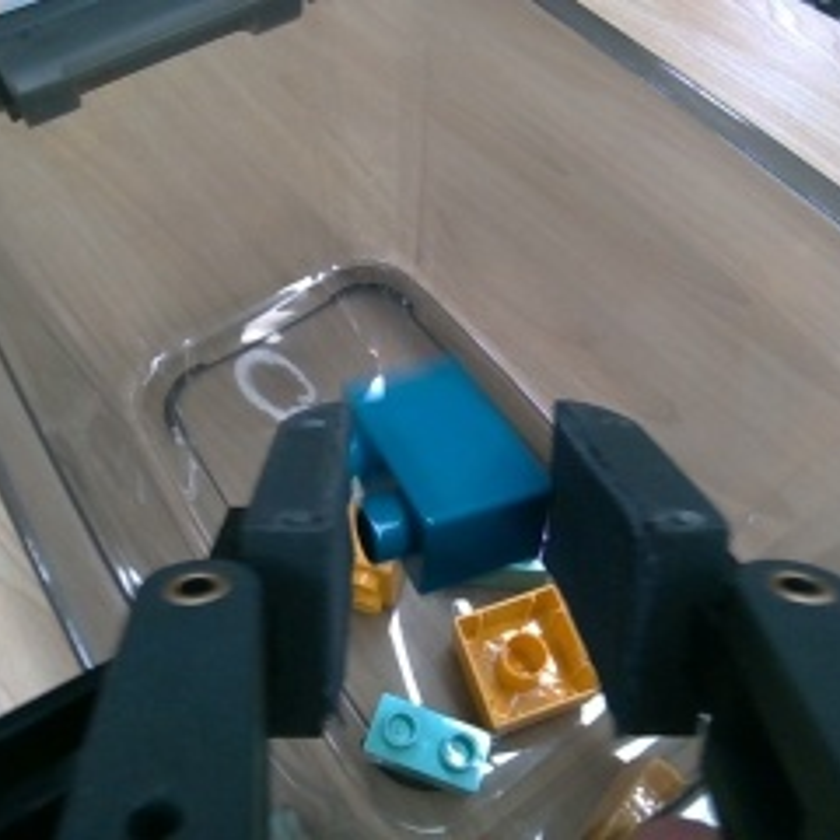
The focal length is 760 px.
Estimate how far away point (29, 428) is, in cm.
13.1
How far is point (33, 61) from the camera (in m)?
0.204
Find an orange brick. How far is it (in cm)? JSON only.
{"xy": [519, 659], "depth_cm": 21.8}
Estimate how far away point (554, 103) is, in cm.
20.5
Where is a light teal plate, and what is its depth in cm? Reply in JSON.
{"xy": [432, 740], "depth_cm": 20.4}
